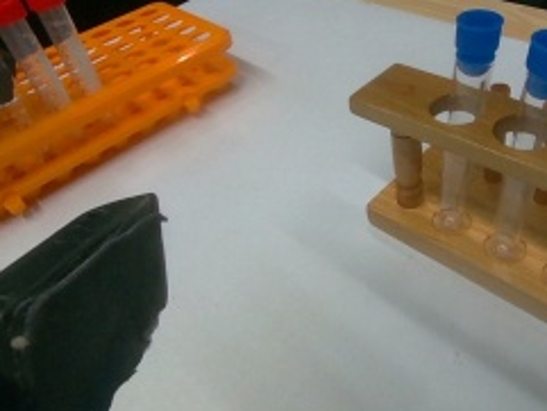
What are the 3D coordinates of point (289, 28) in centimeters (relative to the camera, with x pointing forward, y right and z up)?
(47.6, 1.6, 17.2)

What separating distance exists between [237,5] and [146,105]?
0.219 meters

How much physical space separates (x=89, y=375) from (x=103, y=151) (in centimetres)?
31.7

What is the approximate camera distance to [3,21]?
0.302 meters

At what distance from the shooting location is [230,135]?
0.370m

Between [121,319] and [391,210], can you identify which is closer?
[121,319]

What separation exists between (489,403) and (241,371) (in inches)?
4.30

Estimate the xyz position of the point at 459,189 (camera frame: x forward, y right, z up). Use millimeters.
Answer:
(218, 86, 7)

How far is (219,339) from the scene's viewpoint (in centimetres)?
24.9

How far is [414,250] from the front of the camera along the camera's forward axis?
253mm

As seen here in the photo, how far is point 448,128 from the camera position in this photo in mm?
185

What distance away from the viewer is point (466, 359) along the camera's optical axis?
0.206 meters

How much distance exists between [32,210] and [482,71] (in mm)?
308

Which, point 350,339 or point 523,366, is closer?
point 523,366

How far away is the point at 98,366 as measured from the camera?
0.241ft

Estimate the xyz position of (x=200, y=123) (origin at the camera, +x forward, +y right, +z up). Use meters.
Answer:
(0.389, -0.054, 0.063)

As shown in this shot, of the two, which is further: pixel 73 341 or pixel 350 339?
pixel 350 339

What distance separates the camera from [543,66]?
0.488 feet

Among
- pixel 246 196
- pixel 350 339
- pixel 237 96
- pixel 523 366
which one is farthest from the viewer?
pixel 237 96

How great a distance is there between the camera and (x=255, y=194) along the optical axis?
12.50 inches

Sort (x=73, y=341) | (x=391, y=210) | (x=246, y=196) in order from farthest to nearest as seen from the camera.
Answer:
(x=246, y=196) → (x=391, y=210) → (x=73, y=341)

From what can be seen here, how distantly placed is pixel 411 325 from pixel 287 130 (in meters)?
0.180
